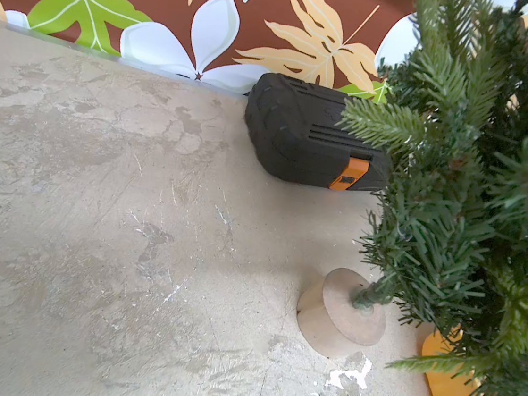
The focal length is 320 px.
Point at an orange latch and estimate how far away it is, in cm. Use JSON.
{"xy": [355, 168], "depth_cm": 43.4}
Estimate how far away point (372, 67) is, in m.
0.539
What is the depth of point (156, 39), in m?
0.446
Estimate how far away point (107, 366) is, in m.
0.246
